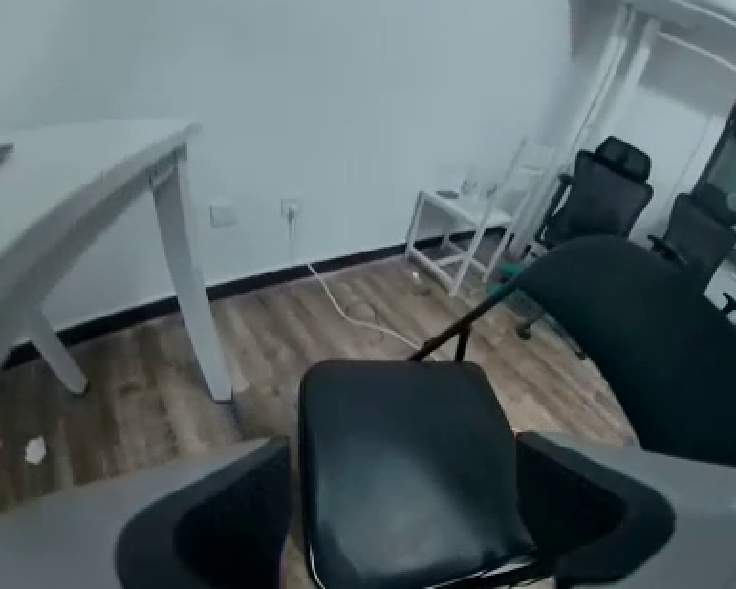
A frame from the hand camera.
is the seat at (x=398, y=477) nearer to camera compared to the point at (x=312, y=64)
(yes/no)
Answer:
Yes.
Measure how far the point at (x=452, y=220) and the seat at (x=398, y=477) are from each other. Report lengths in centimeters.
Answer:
I'd say 168.5 centimeters.
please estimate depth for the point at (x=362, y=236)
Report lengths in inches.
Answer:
Roughly 55.8 inches from the viewpoint.
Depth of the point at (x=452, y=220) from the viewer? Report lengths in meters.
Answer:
Somewhere near 1.792 meters.
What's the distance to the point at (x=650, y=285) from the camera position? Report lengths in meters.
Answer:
I'd estimate 0.289 meters.
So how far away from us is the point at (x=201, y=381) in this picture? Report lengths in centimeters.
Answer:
Roughly 85.7 centimeters from the viewpoint.
